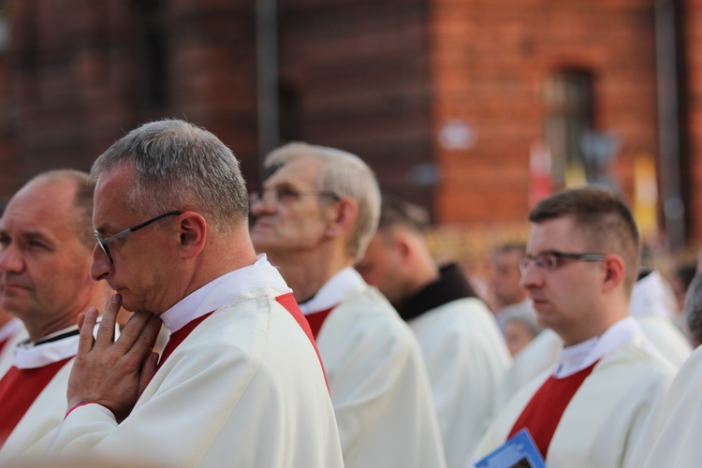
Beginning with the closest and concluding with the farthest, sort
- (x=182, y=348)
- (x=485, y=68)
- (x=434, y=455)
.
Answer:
(x=182, y=348) < (x=434, y=455) < (x=485, y=68)

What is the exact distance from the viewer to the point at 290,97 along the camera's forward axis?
1753 inches

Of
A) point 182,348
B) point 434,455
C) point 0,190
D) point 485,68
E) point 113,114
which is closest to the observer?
point 182,348

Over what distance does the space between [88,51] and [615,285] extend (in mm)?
41996

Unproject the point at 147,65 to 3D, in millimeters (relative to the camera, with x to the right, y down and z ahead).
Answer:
(-4268, -3542, 48000)

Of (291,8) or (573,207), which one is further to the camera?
(291,8)

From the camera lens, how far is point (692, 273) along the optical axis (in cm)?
1777

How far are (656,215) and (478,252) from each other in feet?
18.8

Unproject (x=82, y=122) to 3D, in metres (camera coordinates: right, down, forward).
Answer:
(-5.96, -2.49, 50.91)

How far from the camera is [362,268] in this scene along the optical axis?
41.5 feet

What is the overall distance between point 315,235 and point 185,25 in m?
35.5

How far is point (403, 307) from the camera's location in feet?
40.2

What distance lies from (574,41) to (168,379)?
36426mm

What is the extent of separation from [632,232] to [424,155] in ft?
97.8

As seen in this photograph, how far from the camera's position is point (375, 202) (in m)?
10.0

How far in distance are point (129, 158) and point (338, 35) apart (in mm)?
36160

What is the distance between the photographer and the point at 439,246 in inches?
1449

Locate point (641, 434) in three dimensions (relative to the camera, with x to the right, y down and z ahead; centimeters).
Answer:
(97, 67, 767)

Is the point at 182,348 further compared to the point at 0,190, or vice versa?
the point at 0,190

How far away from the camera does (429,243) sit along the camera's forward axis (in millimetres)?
36562

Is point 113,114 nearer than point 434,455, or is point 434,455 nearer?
point 434,455

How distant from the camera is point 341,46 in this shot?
41.5 metres

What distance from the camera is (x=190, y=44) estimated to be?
44.7 m
